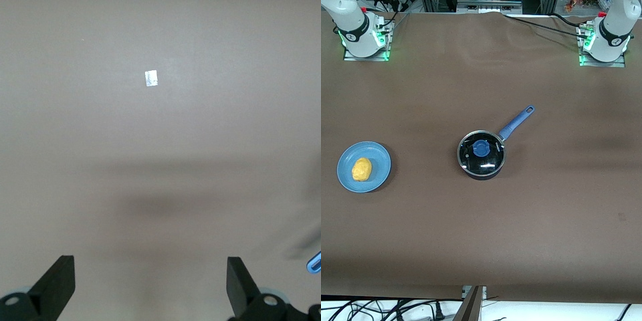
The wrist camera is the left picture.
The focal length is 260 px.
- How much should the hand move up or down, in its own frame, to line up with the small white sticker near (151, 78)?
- up: 20 cm
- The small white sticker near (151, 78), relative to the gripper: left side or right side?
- left
